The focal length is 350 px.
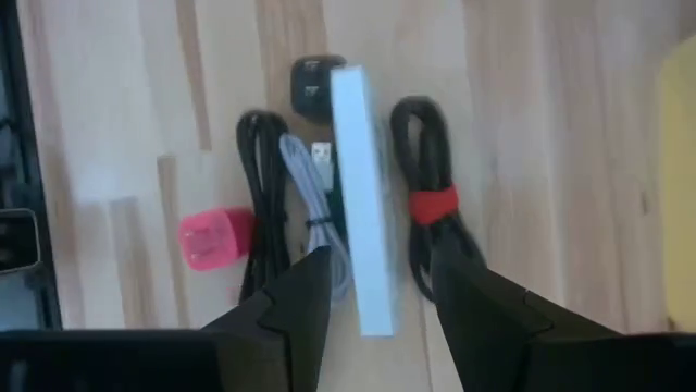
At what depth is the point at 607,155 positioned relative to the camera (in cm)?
21.5

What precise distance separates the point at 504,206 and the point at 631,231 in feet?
0.251

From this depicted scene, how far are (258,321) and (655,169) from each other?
0.253 metres

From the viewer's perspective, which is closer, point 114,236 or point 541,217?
point 541,217

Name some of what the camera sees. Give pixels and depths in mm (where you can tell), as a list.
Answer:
- grey-white cable [315,207]
- coiled black cable [429,186]
- black plug block [310,81]: 199 mm
- white flat box [362,196]: 151 mm

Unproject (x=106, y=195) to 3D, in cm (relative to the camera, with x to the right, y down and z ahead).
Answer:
(-18.2, -0.2, 26.3)

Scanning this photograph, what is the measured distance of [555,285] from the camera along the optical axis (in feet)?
0.726

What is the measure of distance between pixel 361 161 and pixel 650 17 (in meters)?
0.206

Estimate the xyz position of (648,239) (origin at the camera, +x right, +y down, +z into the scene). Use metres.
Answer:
(0.182, 0.025, 0.213)

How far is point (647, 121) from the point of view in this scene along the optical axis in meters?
0.211

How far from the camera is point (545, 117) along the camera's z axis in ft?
0.718

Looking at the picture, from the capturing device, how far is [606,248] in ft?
0.710

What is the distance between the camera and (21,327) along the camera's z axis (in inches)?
10.77

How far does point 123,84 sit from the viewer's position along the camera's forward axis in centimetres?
25.8

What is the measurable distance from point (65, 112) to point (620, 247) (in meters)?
0.397

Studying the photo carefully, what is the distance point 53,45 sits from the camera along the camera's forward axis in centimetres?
26.5
